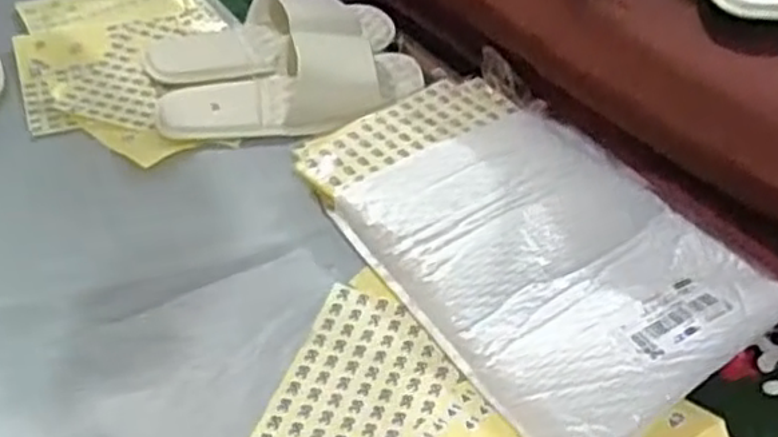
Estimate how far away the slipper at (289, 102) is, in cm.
70.7
